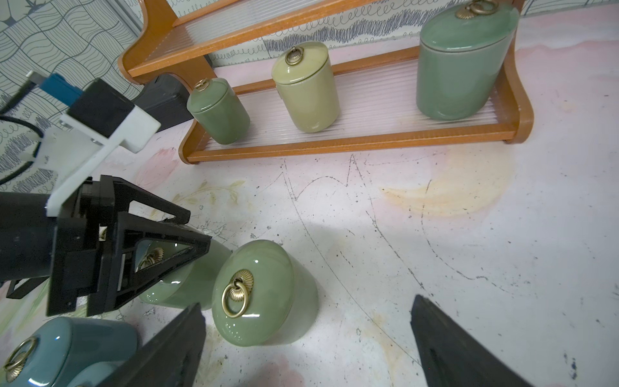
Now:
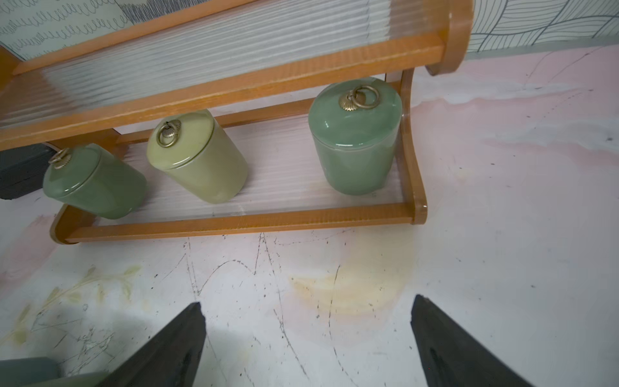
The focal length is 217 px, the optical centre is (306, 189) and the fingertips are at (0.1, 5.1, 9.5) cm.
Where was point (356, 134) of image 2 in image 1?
[472, 36]
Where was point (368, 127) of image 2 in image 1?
[485, 30]
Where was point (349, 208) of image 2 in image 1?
[444, 129]
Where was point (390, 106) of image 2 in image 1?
[508, 13]
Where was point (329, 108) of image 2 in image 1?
[443, 22]
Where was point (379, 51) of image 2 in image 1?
out of view
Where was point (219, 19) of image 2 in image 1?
out of view
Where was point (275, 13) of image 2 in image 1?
out of view
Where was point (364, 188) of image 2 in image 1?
[462, 110]
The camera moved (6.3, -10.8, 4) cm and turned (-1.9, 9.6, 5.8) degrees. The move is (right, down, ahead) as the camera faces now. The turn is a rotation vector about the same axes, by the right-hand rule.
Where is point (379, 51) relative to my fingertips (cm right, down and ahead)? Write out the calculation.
Match in image 1: out of view, so can't triangulate
Depth ≈ 12.6 cm
Right of the camera ≈ 4.3 cm
Down from the camera ≈ -7.5 cm
From the fingertips = (right, down, depth) − fingertips = (4.3, -7.5, 12.6) − (0.1, 5.1, 9.5) = (4.2, -12.6, 3.1) cm
Between the fingers? no
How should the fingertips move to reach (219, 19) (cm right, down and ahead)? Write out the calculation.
Match in image 1: out of view, so can't triangulate
Depth ≈ 21.1 cm
Right of the camera ≈ -8.4 cm
Down from the camera ≈ -15.5 cm
From the fingertips = (right, down, depth) − fingertips = (-8.4, -15.5, 21.1) − (0.1, 5.1, 9.5) = (-8.5, -20.6, 11.6) cm
Between the fingers? no
